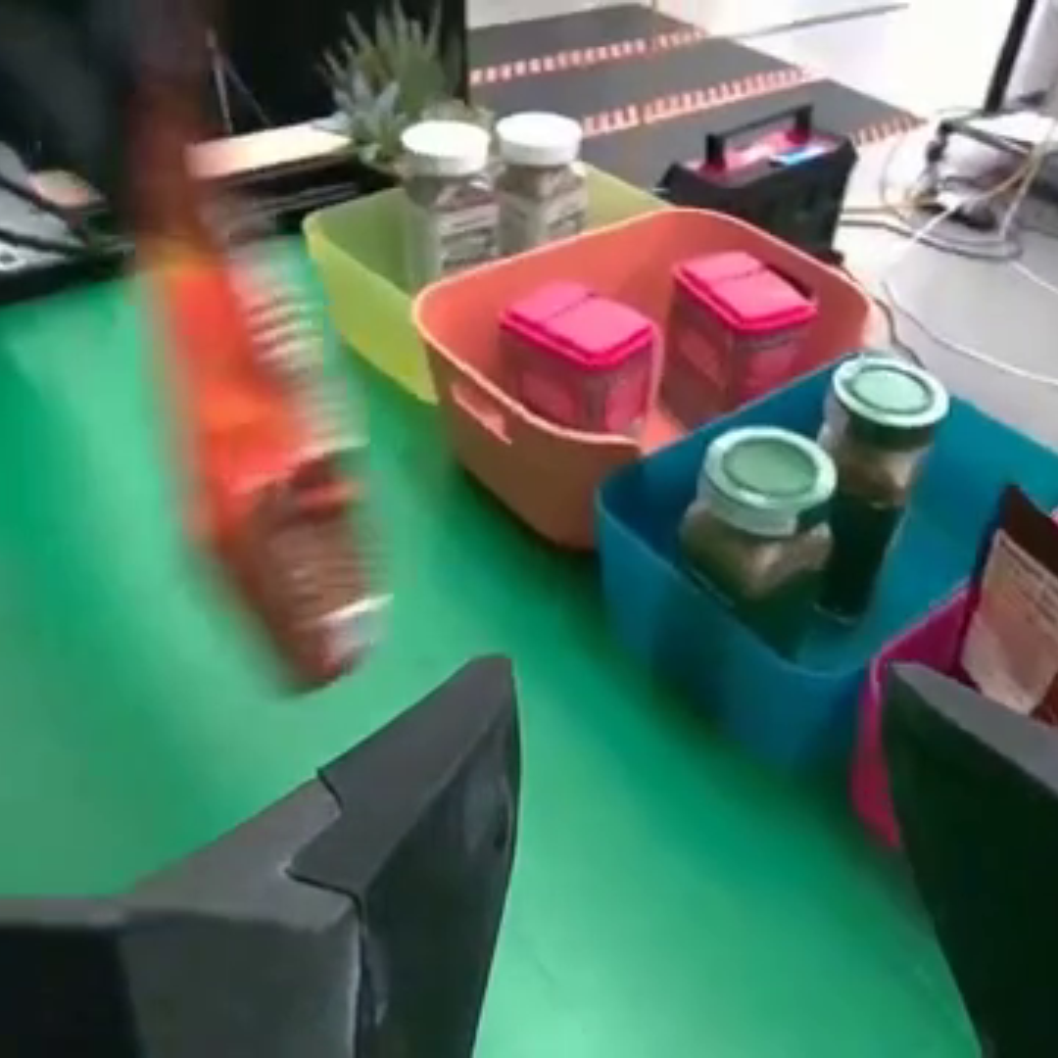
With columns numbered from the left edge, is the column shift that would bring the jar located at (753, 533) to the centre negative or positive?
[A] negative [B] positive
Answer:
A
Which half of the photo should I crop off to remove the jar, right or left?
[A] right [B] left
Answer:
A
